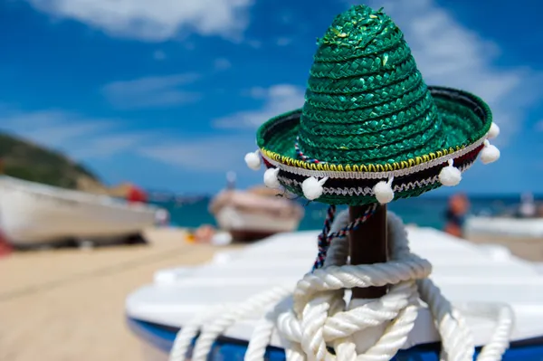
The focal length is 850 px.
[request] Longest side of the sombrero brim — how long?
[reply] 126 mm
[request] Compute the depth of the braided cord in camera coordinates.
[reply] 524 mm
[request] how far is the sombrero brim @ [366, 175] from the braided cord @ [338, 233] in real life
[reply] 67 mm
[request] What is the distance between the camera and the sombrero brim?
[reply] 468 mm
